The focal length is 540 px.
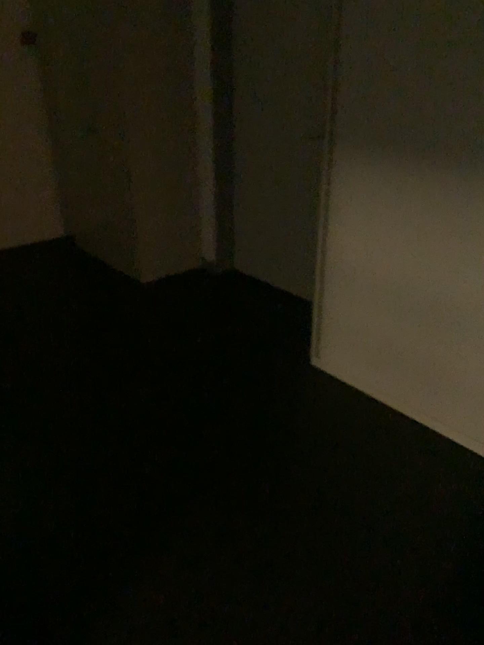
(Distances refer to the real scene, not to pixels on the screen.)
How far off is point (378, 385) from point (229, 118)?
2.00 meters

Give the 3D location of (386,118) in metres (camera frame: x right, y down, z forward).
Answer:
(0.53, -0.73, 2.01)

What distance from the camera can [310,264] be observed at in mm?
3344

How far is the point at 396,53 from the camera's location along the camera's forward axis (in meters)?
1.91

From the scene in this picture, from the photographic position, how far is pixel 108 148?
139 inches

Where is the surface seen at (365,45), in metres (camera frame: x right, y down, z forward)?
(0.46, -0.99, 2.00)

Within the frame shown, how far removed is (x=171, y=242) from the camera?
3.78m

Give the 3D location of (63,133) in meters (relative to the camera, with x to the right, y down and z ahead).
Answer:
(-1.32, -1.35, 4.03)

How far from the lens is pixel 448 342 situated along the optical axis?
2.08 metres

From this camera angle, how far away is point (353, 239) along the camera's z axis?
2305mm

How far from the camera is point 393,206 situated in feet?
6.87

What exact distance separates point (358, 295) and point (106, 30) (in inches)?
84.8

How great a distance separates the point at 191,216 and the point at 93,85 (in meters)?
1.03

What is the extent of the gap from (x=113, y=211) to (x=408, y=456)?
2.55 m

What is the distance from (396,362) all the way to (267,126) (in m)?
1.71

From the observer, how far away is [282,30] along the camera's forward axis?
2.95 meters

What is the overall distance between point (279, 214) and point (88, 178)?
4.77 feet

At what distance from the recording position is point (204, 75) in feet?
11.1
